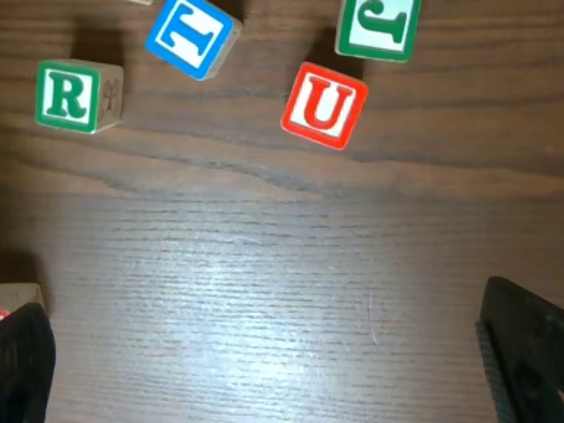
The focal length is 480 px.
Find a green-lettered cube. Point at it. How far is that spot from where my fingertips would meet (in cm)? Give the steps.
Where the fingertips would meet: pixel (249, 331), depth ≈ 9.5 cm
Green-lettered cube: pixel (381, 5), depth ≈ 19.3 cm
Forward = object depth - fingertip depth = 19.3 - 9.5 = 9.8 cm
Right of the fingertips ≈ 5.3 cm
Down from the fingertips ≈ -9.6 cm
Distance = √(forward² + right² + down²) = √(9.8² + 5.3² + (-9.6)²) = 14.7 cm
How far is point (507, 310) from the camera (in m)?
0.08
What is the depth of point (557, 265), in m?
0.24
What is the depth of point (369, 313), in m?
0.26
